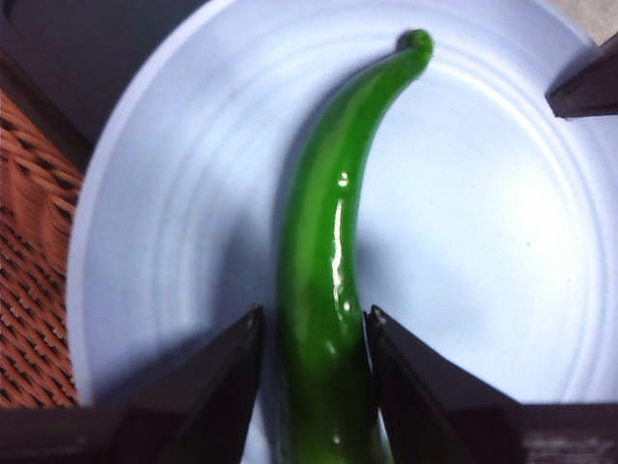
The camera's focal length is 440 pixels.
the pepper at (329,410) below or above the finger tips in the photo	below
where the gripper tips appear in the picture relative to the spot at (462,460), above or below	above
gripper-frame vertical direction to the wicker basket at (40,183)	up
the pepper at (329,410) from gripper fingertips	2.7 cm
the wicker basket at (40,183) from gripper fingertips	12.4 cm
